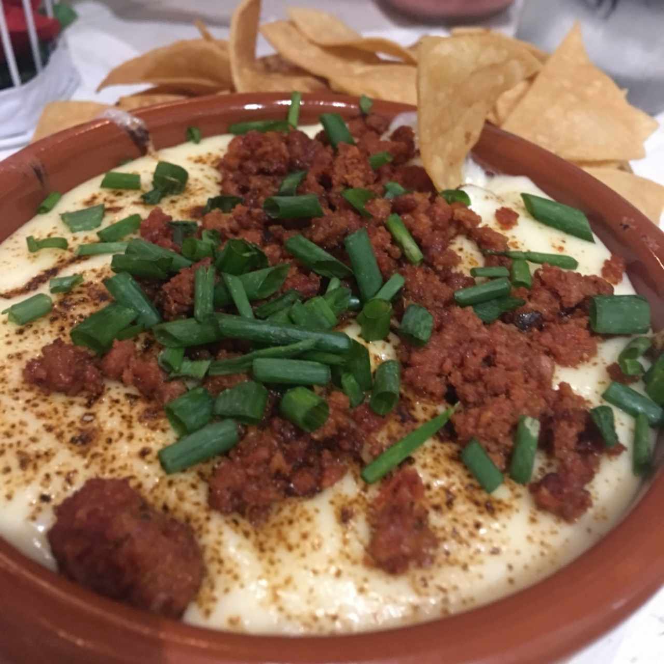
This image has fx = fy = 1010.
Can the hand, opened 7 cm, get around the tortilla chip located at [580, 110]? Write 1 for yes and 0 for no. 1
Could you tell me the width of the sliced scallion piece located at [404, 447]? Just about 0.4 cm.
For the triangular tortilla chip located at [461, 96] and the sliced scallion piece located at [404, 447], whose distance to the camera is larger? The triangular tortilla chip, I'd say.
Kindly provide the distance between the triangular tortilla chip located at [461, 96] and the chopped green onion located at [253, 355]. Roughly 11.0 cm.
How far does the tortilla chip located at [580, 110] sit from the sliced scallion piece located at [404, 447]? About 16.9 cm.
